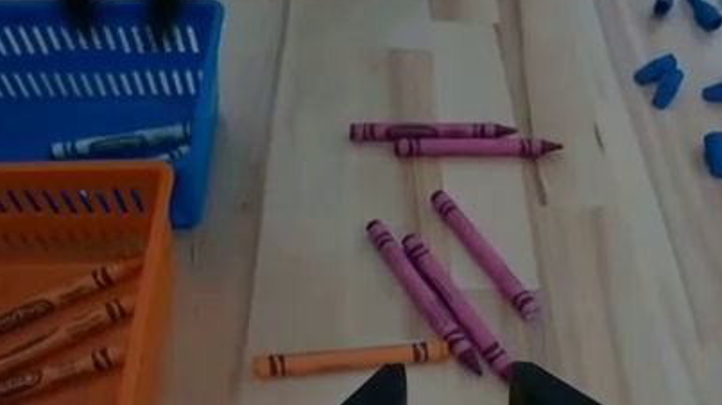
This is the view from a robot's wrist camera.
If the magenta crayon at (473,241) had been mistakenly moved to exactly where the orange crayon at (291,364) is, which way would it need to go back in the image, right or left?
right
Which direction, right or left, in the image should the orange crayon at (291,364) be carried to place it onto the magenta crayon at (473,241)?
right
